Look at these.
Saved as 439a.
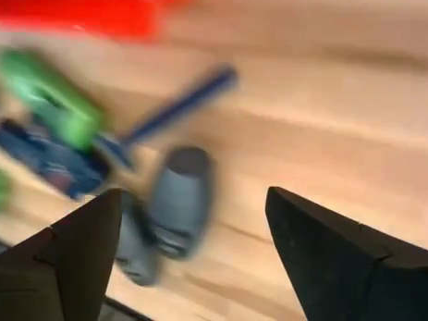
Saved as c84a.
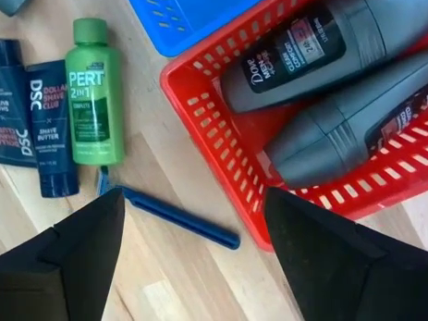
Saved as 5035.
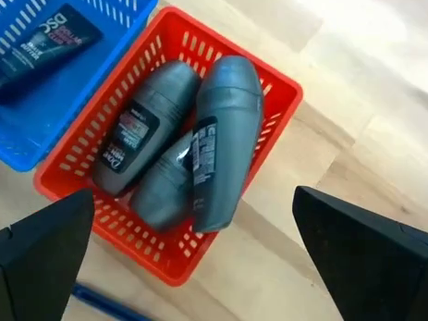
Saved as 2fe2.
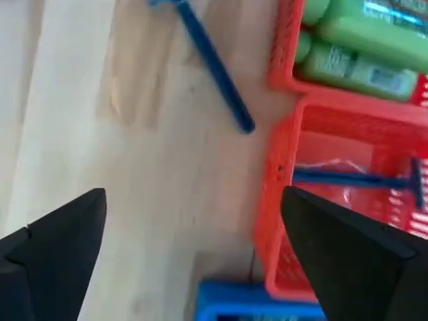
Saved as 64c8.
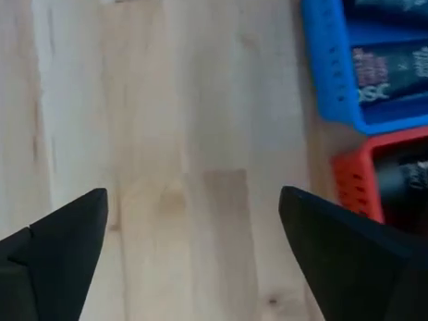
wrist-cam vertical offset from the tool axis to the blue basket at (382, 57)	Up by 46 mm.
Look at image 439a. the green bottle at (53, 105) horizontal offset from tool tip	Left by 94 mm.
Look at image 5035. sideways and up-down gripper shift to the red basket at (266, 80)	Right by 51 mm; up by 31 mm.
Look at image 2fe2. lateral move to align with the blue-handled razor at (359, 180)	Right by 130 mm.
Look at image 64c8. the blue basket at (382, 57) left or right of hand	Right.
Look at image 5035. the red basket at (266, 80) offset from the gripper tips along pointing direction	106 mm.
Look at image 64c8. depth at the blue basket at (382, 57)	188 mm.
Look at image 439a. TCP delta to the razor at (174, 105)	Left by 10 mm; up by 18 mm; forward by 89 mm.
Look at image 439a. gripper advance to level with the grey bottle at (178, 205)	76 mm.
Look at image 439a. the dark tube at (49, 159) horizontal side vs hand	Left.
